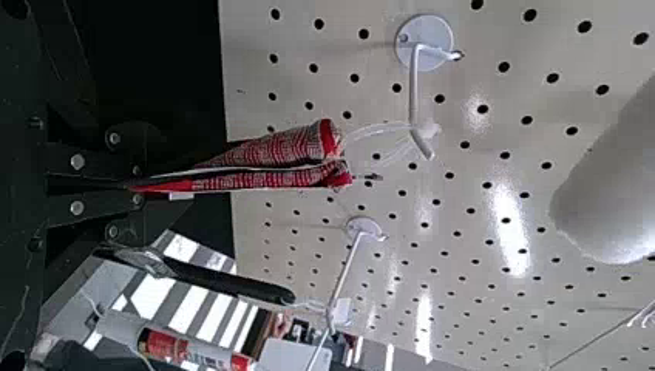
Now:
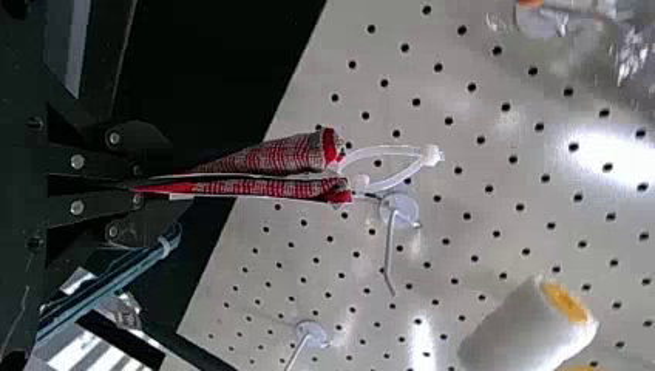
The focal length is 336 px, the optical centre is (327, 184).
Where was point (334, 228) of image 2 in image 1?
[347, 99]
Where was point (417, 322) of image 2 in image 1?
[487, 186]
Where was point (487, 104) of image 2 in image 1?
out of view
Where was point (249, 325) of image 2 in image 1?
[298, 237]
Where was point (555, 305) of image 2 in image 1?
out of view
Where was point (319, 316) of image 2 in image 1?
[366, 209]
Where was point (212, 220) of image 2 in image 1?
[216, 139]
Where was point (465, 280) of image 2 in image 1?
[543, 114]
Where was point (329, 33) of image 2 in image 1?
out of view
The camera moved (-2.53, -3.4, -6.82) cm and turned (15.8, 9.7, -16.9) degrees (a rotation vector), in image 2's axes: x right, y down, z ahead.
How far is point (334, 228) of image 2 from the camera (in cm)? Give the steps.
Match in image 1: (347, 99)
Lens distortion: small
With the camera's turn undone = (347, 99) rotated by (-15.8, -9.7, 16.9) degrees = (300, 193)
Shift in y = 193 - 228 = -35 px
Pixels from centre = 193 - 184 = 9 px
Depth = (focal length · move down - pixels from centre · move ahead) / shift = (336 · (-3.4) - 9 · (-6.82)) / (-35) = (-1142.4 - (-61.38)) / (-35) = -1081.02 / (-35) = 30.9 cm
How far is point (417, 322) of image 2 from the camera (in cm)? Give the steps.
Match in image 1: (487, 186)
Lens distortion: small
With the camera's turn undone = (487, 186) rotated by (-15.8, -9.7, 16.9) degrees = (408, 316)
Shift in x = 408 - 417 = -9 px, too small to triangulate
Depth ≈ 32.3 cm
